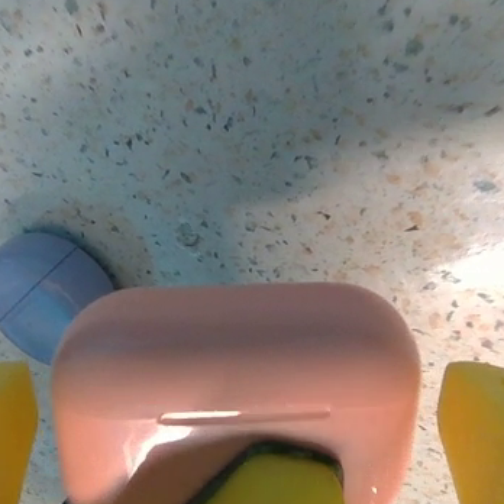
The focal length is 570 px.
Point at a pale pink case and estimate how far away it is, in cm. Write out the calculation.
Pixel: (173, 378)
Edge pixels: (54, 403), (416, 403)
Span in the image = 416 − 54 = 362 px
True span ≈ 5.5 cm
Distance from the camera = focal length × true span / span in the image = 570 × 5.5 / 362 = 8.7 cm
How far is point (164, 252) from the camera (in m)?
0.17
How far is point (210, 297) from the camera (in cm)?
9.1
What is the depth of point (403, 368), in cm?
8.6
